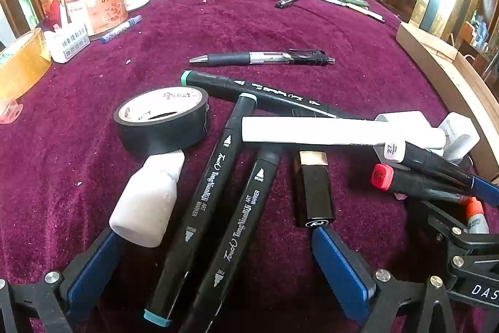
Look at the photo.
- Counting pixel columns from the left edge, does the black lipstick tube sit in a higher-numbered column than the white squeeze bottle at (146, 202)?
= yes
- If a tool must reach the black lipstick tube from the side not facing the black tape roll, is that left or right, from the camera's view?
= right
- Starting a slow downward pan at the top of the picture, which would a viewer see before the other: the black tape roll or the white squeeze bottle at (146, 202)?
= the black tape roll
